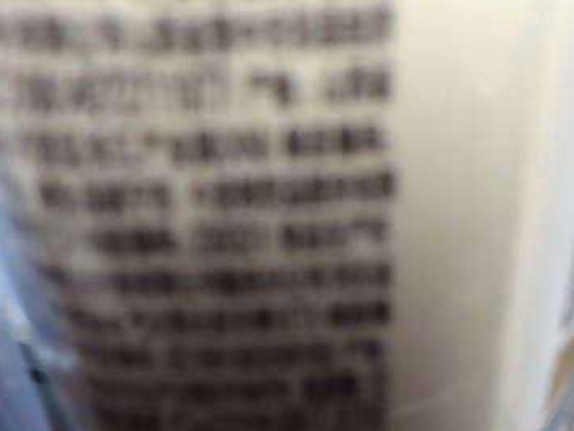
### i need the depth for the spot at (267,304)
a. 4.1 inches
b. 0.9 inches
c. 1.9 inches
c

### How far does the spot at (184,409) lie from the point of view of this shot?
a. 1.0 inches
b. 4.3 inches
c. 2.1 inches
c

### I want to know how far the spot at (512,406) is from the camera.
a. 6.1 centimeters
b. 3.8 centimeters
a

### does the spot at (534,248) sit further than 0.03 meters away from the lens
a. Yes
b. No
a

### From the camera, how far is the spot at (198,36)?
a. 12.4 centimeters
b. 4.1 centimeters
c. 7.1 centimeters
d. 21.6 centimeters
b

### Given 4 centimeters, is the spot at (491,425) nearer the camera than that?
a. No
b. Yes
a

